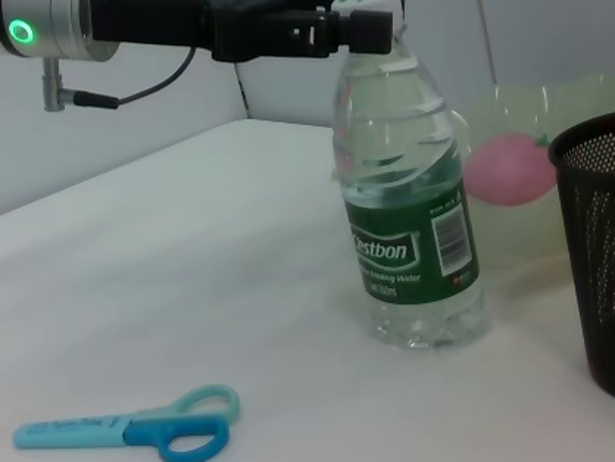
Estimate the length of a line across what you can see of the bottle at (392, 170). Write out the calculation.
True size ≈ 5.9 cm
Opposite edges: (340, 181), (459, 157)
Apparent size = √((459 - 340)² + (181 - 157)²) = 121 px
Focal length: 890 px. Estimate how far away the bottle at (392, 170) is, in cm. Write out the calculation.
Depth = focal length × true size / apparent size = 890 × 5.9 / 121 = 43.4 cm
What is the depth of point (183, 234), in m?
0.721
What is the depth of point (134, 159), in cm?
100.5
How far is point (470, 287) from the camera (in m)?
0.442
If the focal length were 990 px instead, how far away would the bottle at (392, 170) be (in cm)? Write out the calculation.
Depth = focal length × true size / apparent size = 990 × 5.9 / 121 = 48.3 cm
